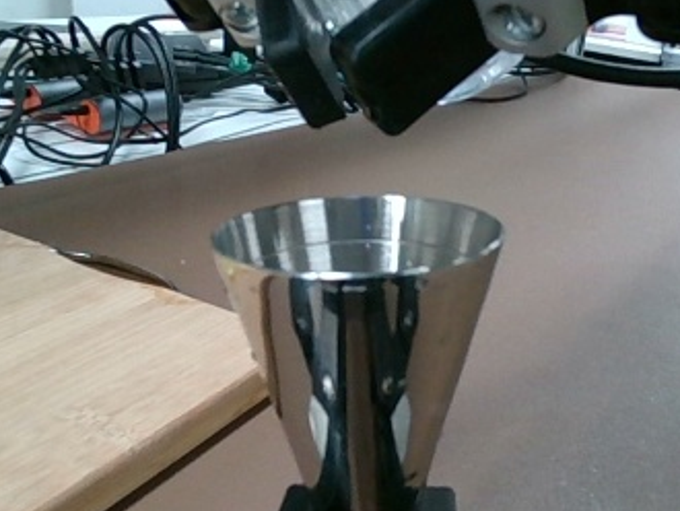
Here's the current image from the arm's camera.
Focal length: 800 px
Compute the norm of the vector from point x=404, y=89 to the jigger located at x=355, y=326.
85 mm

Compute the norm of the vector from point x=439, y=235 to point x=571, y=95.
1013 mm

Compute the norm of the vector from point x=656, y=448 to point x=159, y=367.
199 mm

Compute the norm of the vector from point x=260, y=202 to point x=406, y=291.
456 mm

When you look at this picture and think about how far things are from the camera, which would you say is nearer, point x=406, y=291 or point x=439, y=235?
point x=406, y=291

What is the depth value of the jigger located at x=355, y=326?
111 mm

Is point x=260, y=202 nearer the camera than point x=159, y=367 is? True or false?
false

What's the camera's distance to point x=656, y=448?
312 mm

